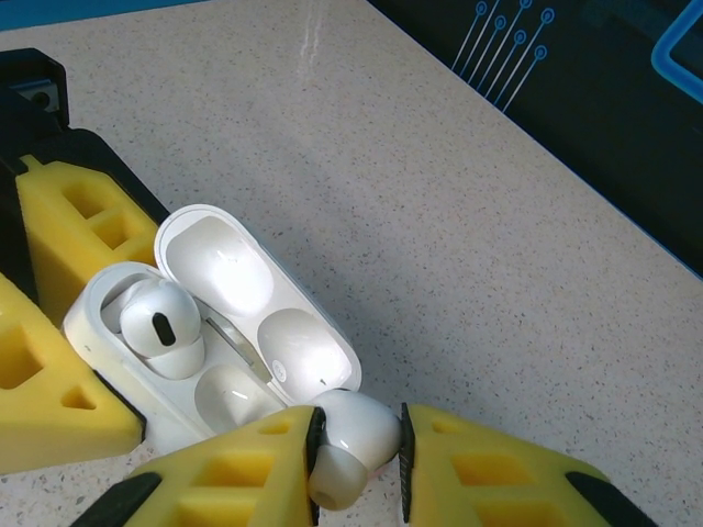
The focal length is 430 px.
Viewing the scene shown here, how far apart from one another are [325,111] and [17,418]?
1.676 feet

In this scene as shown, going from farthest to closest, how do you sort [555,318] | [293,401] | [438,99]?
1. [438,99]
2. [555,318]
3. [293,401]

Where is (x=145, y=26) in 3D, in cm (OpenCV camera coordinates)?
(-26.7, -31.0, 54.8)

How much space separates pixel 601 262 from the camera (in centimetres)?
50.3

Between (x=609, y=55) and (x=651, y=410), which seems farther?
(x=609, y=55)

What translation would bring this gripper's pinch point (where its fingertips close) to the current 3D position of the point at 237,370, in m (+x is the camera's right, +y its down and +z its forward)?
(-0.029, -0.010, 0.008)

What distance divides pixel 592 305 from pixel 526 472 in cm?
46.5

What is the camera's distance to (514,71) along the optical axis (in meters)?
0.615

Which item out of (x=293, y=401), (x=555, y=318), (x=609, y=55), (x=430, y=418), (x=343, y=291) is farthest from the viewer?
(x=609, y=55)

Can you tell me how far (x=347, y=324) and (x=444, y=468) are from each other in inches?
12.62

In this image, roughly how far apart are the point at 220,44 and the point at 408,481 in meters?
0.617

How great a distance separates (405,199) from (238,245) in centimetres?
40.2

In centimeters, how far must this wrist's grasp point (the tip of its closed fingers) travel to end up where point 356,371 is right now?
1.4

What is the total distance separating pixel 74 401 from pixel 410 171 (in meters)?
0.464

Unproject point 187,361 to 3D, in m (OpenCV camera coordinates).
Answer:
(-0.036, 0.020, 0.092)

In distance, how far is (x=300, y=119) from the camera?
518 millimetres

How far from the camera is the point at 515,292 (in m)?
0.448

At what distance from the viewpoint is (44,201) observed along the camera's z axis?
0.102 meters

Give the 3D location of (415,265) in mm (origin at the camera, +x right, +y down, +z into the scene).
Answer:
(64, -3, 438)

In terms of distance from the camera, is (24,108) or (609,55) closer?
(24,108)

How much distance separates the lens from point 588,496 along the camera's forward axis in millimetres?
56

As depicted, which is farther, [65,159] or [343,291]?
[343,291]

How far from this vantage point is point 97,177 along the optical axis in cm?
11.1

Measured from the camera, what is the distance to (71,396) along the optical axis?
87 mm

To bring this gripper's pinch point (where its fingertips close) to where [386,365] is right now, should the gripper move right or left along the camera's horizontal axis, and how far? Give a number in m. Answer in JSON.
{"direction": "right", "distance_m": 0.027}

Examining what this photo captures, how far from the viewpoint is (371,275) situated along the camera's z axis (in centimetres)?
41.8

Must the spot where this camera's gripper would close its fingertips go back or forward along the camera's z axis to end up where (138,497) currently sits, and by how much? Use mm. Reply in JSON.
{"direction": "back", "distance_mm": 36}
